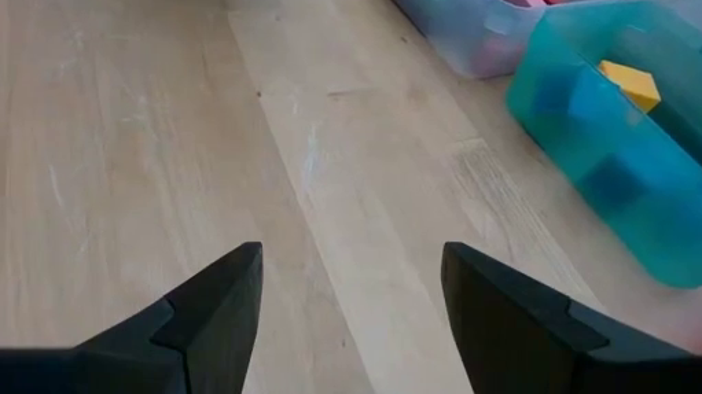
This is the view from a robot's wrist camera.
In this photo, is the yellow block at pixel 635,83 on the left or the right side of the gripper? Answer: Right.
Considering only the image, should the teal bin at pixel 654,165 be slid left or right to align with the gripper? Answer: Left.
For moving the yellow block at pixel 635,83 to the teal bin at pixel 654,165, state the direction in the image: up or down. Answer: Down.
